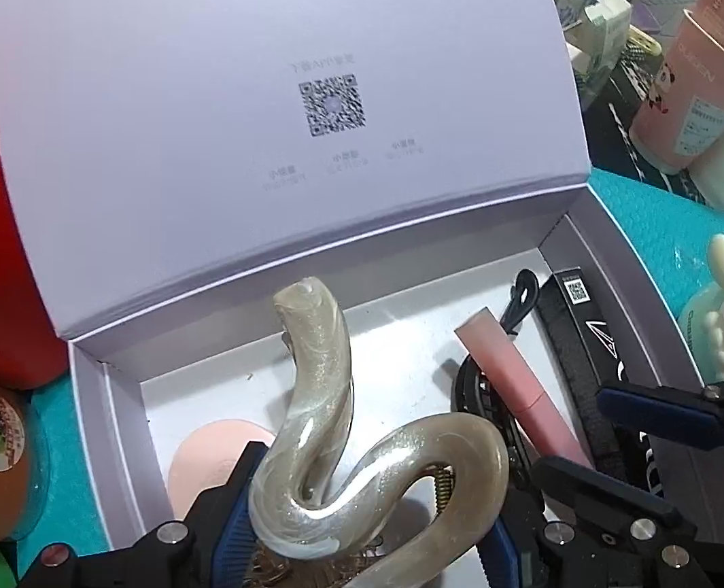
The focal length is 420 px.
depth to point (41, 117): 0.096 m
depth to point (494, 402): 0.156 m
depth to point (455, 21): 0.129 m
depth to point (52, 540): 0.131 m
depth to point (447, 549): 0.078 m
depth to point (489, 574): 0.076 m
